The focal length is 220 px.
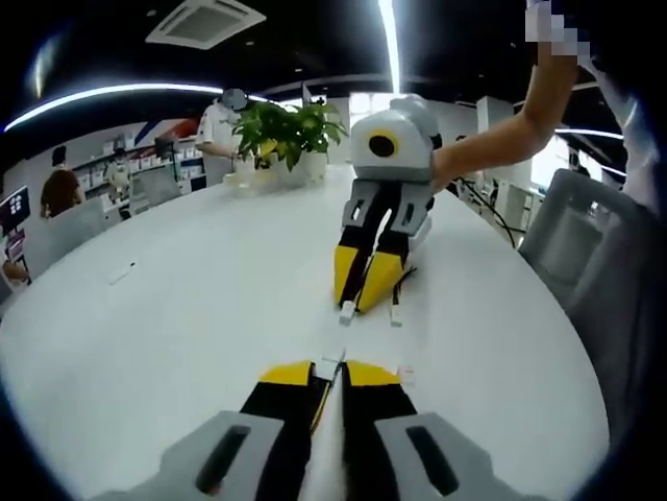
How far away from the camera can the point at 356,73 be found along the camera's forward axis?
3761 millimetres

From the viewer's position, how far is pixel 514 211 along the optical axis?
2.68m

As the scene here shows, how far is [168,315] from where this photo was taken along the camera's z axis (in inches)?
6.18

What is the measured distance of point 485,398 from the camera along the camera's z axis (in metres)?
0.09

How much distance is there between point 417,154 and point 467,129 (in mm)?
6178

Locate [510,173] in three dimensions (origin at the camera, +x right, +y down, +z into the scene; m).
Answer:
(3.958, -1.897, 3.378)

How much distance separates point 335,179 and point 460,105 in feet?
19.05

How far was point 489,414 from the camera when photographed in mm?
77

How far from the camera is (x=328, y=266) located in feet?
0.77

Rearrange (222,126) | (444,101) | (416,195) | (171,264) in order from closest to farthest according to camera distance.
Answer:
(416,195) < (171,264) < (222,126) < (444,101)

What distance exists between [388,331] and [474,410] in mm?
86

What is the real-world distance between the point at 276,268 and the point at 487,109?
5945 mm

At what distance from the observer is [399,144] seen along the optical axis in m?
0.16

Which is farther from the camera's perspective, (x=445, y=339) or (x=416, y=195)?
(x=416, y=195)

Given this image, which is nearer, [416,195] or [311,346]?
[311,346]

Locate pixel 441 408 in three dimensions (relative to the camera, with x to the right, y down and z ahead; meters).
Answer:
(0.061, 0.083, 0.090)

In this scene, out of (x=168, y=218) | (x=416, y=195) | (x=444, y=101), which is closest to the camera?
(x=416, y=195)

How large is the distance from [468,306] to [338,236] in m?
0.20

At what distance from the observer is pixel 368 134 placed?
0.17 meters

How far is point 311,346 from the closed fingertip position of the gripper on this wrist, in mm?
20

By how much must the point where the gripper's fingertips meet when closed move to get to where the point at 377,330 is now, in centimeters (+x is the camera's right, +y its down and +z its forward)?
(3.6, 0.1, 2.7)

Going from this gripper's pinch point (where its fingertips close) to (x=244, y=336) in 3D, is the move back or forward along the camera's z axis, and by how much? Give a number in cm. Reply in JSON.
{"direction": "forward", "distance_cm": 2.1}

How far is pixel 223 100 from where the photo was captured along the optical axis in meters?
1.10

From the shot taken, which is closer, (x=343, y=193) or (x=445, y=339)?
(x=445, y=339)

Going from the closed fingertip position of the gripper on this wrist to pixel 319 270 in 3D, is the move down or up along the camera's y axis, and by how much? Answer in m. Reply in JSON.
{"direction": "up", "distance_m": 0.039}

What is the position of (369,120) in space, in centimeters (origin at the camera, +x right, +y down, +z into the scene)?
(3.4, -12.3, 16.6)

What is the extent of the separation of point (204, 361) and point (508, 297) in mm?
274
